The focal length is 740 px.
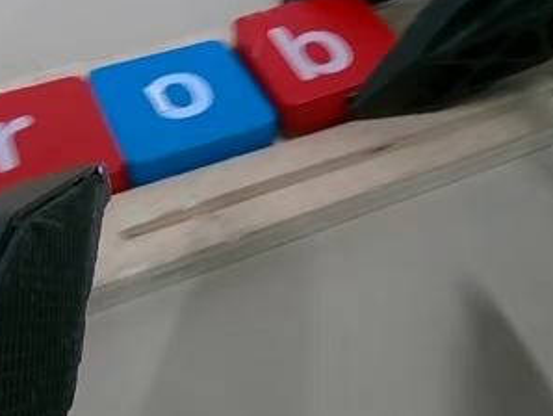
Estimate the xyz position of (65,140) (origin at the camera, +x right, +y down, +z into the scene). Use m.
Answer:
(-0.041, -0.013, 0.143)

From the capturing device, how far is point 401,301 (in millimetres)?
130

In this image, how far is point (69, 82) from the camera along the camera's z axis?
0.506 feet

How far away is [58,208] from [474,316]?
75 mm

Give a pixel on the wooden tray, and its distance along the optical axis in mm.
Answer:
(485,121), 158 mm

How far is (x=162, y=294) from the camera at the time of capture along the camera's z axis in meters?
0.13

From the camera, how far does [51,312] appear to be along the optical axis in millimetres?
83

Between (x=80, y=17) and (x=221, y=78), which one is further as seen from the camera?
(x=80, y=17)

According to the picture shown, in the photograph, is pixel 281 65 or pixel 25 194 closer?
pixel 25 194

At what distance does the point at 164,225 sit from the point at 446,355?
5.5cm

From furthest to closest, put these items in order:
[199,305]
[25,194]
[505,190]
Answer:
[505,190] > [199,305] > [25,194]

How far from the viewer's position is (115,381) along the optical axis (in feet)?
0.39

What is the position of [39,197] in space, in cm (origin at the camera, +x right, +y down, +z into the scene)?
(-2.7, -0.1, 8.5)

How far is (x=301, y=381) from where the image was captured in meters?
0.12

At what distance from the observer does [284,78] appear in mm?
152

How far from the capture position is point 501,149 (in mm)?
154

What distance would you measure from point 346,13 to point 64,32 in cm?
7.1
